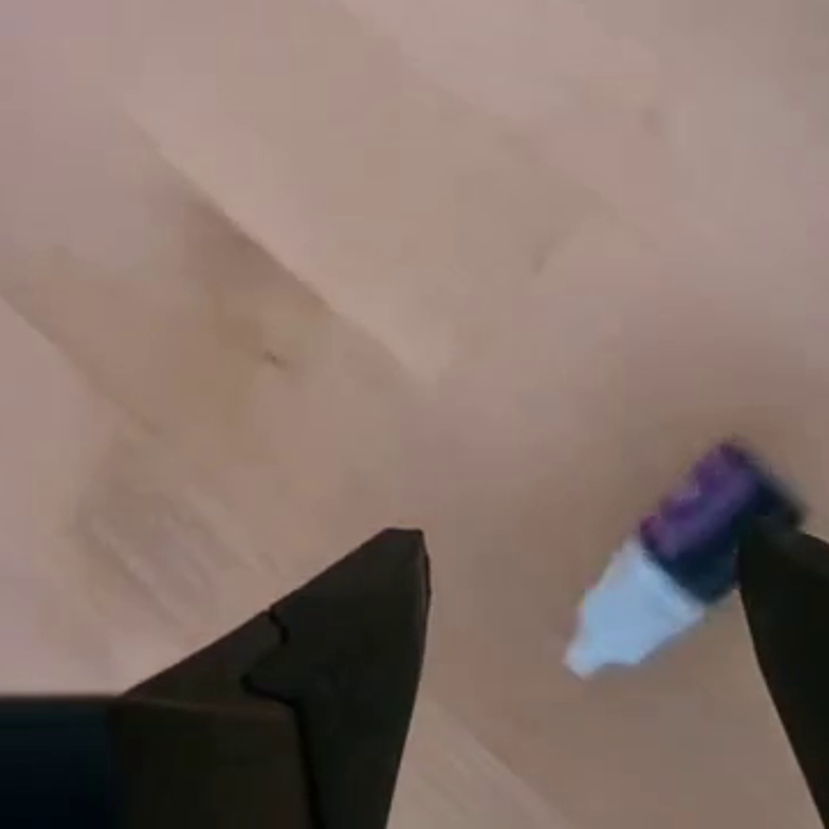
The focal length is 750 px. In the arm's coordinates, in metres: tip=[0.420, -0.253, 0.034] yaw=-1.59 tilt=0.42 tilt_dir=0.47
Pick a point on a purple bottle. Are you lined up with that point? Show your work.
Purple bottle: at (673, 567)
Where the gripper would land: (605, 517)
Error right in the picture ≈ 0.013 m
Error up in the picture ≈ -0.008 m
Picture right, in the arm's axes = (cos(yaw), sin(yaw)) = (cos(-1.59), sin(-1.59)) = (-0.019, -1.000)
Picture up, in the arm's axes = (-sin(yaw), cos(yaw)) = (1.000, -0.019)
Move = error right * picture right + error up * picture up = 0.013 * (-0.019, -1.000) + (-0.008) * (1.000, -0.019) = (-0.008, -0.013) m
Target = tip + move = (0.420, -0.253) + (-0.008, -0.013) = (0.412, -0.266) m
Length of the move = sqrt((-0.008)^2 + (-0.013)^2) = 0.015 m
Lined up (within 0.02 m)? 0.015 < 0.02, so yes
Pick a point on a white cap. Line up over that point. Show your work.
White cap: at (636, 611)
Where the gripper would land: (605, 517)
Error right in the picture ≈ 0.006 m
Error up in the picture ≈ -0.017 m
Picture right, in the arm's axes = (cos(yaw), sin(yaw)) = (cos(-1.59), sin(-1.59)) = (-0.019, -1.000)
Picture up, in the arm's axes = (-sin(yaw), cos(yaw)) = (1.000, -0.019)
Move = error right * picture right + error up * picture up = 0.006 * (-0.019, -1.000) + (-0.017) * (1.000, -0.019) = (-0.017, -0.006) m
Target = tip + move = (0.420, -0.253) + (-0.017, -0.006) = (0.403, -0.259) m
Length of the move = sqrt((-0.017)^2 + (-0.006)^2) = 0.018 m
Lined up to begin with (within 0.02 m)? 0.018 < 0.02, so yes
